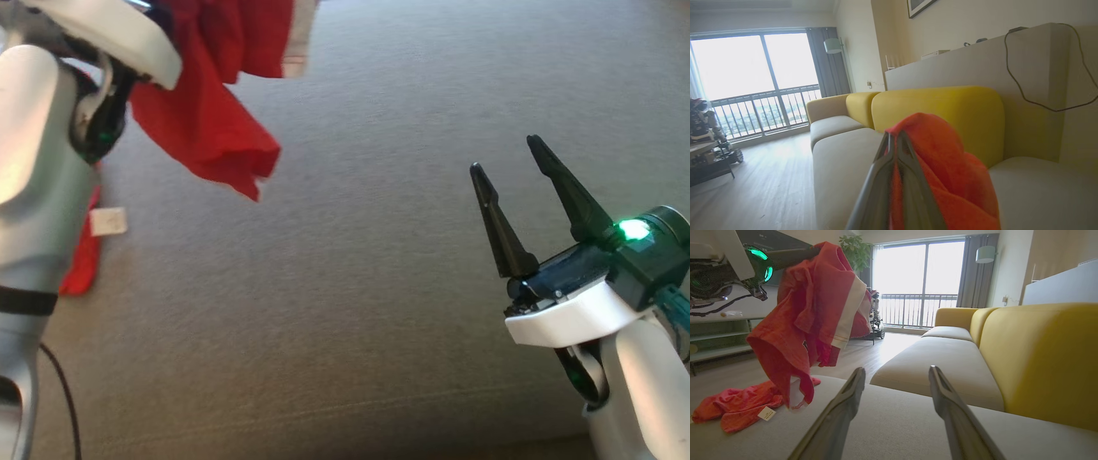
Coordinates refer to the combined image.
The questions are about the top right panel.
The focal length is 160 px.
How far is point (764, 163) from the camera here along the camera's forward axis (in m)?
2.067

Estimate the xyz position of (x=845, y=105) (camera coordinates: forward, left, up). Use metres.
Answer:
(2.752, 0.861, 0.292)

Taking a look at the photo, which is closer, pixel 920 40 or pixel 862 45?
pixel 920 40

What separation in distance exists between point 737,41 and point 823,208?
4.056 m

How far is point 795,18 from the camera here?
3.028 meters

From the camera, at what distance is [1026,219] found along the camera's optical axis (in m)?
0.367

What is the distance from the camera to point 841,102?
8.960ft

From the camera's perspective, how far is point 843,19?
2807 millimetres

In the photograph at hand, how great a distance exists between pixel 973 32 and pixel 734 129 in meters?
4.254

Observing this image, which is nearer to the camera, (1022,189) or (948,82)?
(1022,189)

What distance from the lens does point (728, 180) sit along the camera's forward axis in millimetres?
1677

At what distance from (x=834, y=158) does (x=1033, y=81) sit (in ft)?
3.599

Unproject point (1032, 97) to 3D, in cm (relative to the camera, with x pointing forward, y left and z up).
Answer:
(65.7, -60.3, 10.7)

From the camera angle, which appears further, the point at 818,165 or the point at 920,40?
the point at 920,40

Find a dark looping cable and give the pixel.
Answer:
(1039,104)

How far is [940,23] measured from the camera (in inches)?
52.22

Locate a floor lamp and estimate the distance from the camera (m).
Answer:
(832, 45), 2.893 m

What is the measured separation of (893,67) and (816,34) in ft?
8.201

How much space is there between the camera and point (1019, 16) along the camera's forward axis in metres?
0.833
